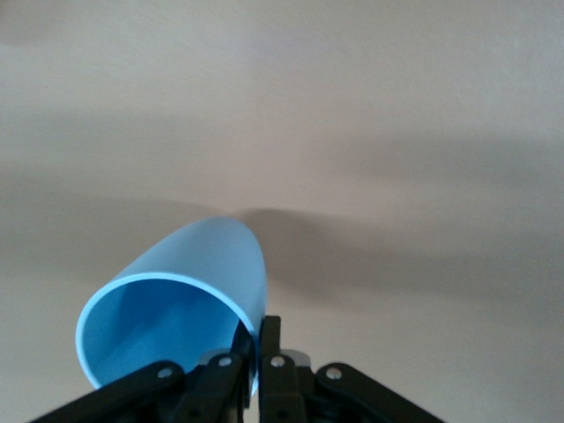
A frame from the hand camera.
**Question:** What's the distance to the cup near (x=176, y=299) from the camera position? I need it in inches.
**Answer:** 8.4 inches

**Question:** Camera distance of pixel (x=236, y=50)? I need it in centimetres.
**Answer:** 22.8 centimetres

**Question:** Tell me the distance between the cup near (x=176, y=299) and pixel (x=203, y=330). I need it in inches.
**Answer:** 1.0 inches

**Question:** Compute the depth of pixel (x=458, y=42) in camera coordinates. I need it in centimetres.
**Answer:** 21.2 centimetres

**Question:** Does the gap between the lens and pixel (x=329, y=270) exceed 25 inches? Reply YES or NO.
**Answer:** NO

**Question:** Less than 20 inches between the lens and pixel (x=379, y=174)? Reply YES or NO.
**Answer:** YES

